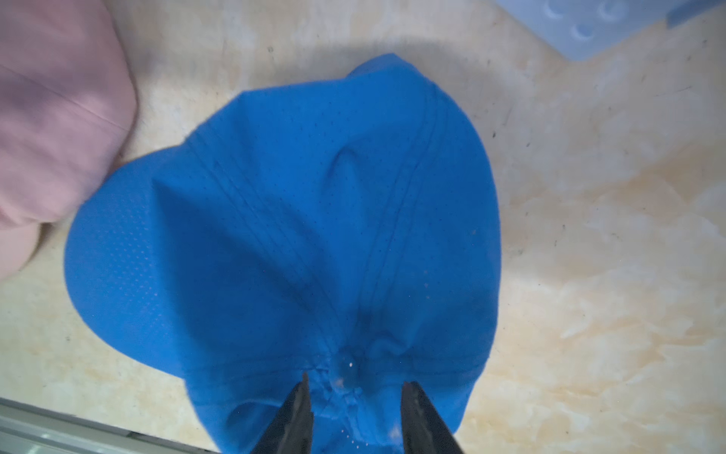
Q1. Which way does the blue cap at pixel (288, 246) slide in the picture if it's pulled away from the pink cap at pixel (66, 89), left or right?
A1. right

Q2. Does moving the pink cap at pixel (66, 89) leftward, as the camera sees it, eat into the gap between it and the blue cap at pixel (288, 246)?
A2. no

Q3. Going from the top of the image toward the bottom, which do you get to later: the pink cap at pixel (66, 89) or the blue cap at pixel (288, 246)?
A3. the blue cap

